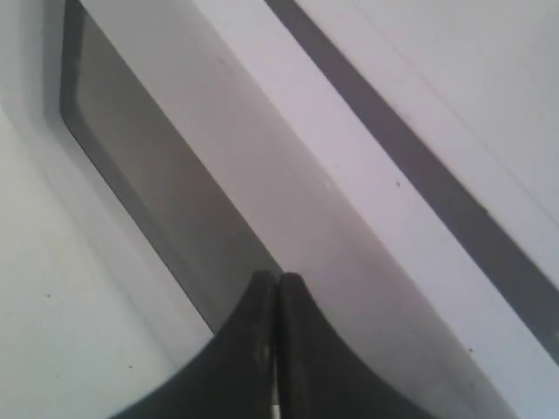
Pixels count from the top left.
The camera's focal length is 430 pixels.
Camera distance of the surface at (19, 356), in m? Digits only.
0.281

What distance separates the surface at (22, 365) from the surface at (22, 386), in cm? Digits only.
1.3

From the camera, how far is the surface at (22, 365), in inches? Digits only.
11.0

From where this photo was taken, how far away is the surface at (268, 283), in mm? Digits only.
108

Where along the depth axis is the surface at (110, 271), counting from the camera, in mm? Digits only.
333

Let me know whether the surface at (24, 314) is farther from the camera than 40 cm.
no

